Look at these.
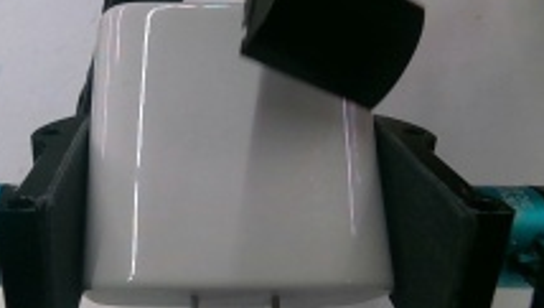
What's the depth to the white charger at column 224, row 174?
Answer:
Somewhere near 8.9 cm.
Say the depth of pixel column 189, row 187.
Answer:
The depth is 8.8 cm.
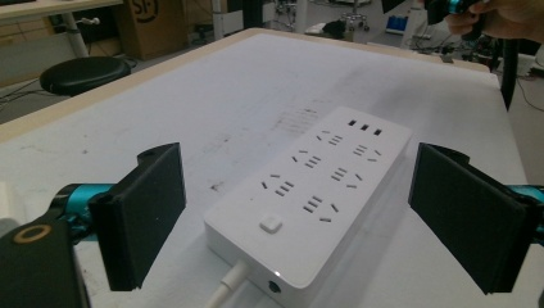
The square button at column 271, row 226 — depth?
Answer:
18.5 cm or so.
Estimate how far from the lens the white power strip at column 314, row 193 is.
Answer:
Its depth is about 21.3 cm.
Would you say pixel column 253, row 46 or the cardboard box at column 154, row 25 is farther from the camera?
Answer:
It would be the cardboard box at column 154, row 25.
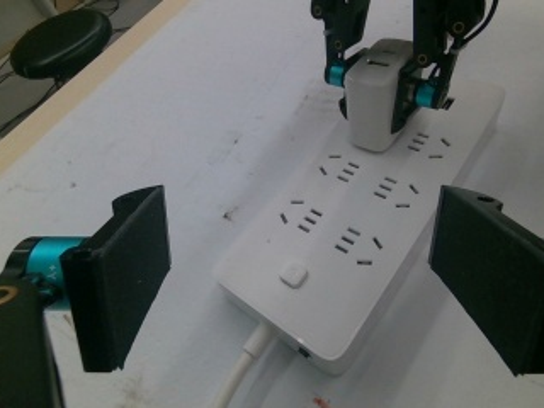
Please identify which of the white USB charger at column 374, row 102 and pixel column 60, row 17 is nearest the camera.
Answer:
It looks like the white USB charger at column 374, row 102 is nearer.
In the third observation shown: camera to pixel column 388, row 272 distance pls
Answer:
Pixel column 388, row 272 sits about 19.0 cm away.
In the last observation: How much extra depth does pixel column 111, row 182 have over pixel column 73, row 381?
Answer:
It's 9.6 cm deeper.
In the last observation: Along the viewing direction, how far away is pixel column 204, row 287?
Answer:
Around 23.8 cm.
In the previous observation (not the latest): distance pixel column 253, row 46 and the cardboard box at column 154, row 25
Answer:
Somewhere around 223.7 cm.
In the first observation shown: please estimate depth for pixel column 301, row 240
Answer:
It's 8.8 cm away.
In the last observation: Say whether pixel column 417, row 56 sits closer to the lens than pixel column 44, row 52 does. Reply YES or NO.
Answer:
YES
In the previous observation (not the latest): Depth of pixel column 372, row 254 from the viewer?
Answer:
Approximately 20.5 cm.
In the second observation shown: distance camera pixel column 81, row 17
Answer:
Estimated at 171.6 cm.
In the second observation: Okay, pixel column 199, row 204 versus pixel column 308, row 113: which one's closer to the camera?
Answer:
Pixel column 199, row 204, I think.
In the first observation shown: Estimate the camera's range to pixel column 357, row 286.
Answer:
About 8.8 cm.
